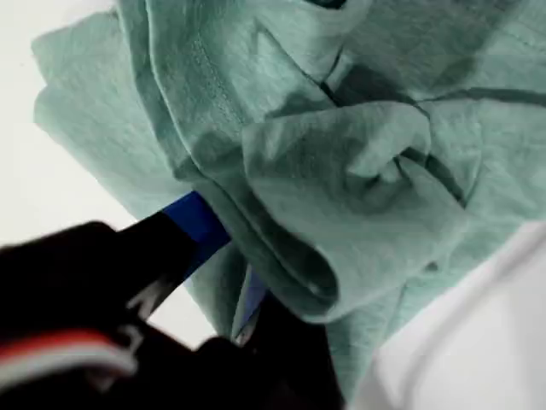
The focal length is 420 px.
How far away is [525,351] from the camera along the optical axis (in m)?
0.153

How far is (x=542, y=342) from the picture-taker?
0.494 ft

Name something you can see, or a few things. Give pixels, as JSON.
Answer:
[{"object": "t-shirt", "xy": [342, 172]}]

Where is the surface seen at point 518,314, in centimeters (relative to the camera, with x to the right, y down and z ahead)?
(8.9, 3.9, 15.2)

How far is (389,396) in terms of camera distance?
0.183 meters

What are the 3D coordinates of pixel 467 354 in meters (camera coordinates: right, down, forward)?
(0.076, 0.058, 0.163)

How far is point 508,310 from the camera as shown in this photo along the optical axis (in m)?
0.153

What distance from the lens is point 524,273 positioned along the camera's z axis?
0.487 ft

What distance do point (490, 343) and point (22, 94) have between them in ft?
0.862

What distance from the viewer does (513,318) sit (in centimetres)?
15.3

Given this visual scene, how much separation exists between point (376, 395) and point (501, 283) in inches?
2.93

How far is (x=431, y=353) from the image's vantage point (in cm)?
17.0

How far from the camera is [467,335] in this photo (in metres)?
0.162
